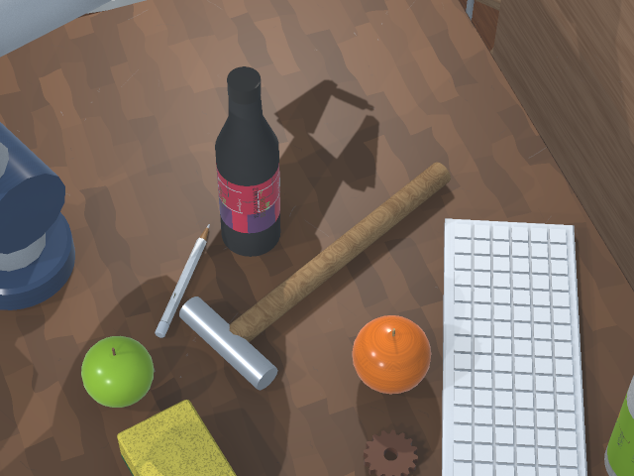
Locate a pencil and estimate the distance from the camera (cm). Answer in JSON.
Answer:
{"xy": [181, 285], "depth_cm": 142.2}

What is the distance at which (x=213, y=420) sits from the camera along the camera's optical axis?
134.6 cm

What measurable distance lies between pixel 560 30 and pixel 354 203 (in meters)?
0.428

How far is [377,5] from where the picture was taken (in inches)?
65.33

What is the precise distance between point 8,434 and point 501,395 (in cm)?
45.7

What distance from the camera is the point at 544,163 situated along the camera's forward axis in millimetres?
1527

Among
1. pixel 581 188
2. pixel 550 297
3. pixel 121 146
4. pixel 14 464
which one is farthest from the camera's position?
pixel 581 188

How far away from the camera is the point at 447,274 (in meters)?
1.427

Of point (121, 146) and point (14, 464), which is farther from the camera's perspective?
point (121, 146)

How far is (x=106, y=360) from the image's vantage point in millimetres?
1312

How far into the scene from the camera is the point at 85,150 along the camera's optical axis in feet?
5.025

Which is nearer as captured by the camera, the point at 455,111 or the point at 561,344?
the point at 561,344

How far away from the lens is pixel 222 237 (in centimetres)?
146.4

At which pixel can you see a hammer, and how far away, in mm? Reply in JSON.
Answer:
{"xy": [303, 282], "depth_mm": 1407}

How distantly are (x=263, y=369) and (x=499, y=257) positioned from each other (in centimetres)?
26.8

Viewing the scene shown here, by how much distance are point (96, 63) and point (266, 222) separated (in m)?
0.322

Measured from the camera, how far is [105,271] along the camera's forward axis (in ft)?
4.731

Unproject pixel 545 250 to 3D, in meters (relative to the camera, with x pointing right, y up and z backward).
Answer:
(0.227, -0.012, -1.441)

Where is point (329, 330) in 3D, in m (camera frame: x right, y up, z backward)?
(0.012, -0.090, -1.404)
